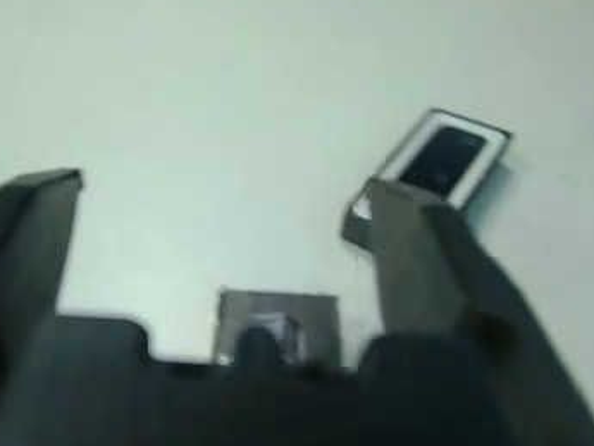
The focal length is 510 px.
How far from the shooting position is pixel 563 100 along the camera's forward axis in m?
0.367

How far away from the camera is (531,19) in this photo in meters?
0.438

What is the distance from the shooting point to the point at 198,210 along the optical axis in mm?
291

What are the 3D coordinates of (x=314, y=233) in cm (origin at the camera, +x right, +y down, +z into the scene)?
(0.9, 0.6, 28.4)

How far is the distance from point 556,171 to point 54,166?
1.005 ft

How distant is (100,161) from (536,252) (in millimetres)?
256

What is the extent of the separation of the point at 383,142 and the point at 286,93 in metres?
0.081

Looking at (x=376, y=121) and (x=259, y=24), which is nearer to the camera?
(x=376, y=121)

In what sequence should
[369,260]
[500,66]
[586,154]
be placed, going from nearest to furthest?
[369,260]
[586,154]
[500,66]

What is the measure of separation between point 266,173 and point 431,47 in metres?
0.185

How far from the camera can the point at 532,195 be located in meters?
0.308

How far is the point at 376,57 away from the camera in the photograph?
1.314ft

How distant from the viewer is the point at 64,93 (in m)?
0.363

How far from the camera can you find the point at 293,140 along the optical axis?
33.5 cm

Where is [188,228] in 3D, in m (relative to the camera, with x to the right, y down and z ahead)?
(-0.061, 0.003, 0.282)

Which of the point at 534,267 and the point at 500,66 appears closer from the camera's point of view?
the point at 534,267

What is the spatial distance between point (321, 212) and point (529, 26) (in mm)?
261

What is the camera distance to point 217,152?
0.325 meters

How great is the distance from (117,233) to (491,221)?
8.09 inches

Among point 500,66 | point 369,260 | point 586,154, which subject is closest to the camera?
point 369,260

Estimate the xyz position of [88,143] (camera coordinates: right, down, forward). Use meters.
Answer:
(-0.140, -0.054, 0.327)

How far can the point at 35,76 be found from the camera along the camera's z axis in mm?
377

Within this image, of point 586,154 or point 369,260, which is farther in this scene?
point 586,154
